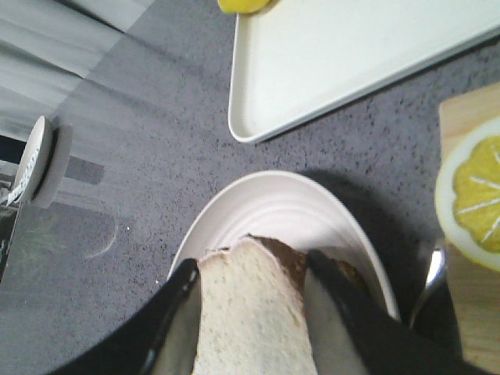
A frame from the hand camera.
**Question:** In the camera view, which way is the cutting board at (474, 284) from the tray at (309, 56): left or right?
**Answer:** Right.

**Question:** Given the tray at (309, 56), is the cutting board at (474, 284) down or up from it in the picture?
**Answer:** Down.

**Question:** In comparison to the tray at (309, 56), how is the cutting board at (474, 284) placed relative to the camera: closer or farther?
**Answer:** Closer.

